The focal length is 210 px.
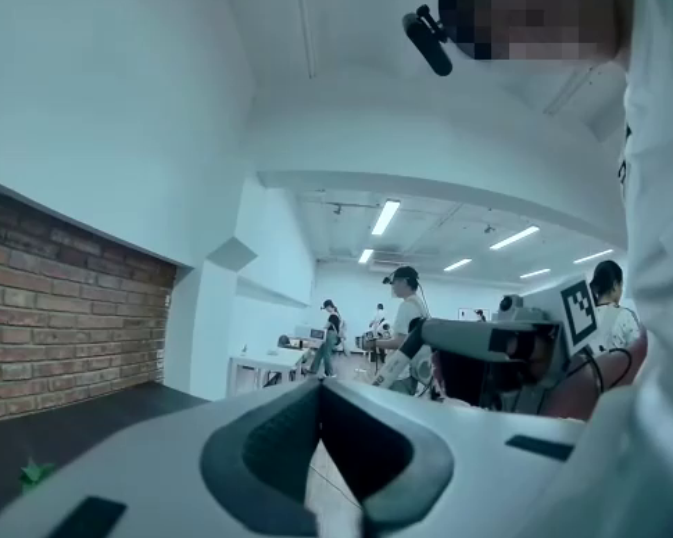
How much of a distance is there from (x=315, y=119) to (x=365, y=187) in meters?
0.63

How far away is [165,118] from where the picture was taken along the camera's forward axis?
0.64m

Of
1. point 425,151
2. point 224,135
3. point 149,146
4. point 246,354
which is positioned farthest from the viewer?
point 246,354

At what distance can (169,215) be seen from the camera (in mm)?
797

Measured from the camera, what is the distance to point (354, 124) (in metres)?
1.35

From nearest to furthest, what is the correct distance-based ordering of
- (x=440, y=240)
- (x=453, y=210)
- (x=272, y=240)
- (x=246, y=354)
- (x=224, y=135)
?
(x=224, y=135) < (x=246, y=354) < (x=272, y=240) < (x=453, y=210) < (x=440, y=240)

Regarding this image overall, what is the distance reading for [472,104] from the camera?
1.43 m

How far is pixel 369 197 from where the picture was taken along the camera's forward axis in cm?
310.0

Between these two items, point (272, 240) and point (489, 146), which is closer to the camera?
point (489, 146)

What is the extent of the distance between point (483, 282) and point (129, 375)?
6235 mm

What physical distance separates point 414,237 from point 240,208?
12.739 ft

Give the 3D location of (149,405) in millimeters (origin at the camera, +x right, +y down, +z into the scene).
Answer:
(-773, 579, 583)

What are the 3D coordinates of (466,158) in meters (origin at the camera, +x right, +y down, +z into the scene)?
(0.952, -0.793, 1.316)

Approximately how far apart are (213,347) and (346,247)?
4050 mm

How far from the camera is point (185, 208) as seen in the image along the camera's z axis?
897mm

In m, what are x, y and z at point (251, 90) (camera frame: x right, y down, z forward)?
(-0.666, -1.495, 1.357)

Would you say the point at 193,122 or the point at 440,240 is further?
the point at 440,240

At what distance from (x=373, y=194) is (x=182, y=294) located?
2.77 meters

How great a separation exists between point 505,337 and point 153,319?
4.302 feet

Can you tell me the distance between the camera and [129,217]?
1.884 ft

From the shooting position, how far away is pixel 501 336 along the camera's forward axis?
14.6cm

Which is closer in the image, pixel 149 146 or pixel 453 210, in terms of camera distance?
pixel 149 146

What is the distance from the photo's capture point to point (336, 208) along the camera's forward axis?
3426mm
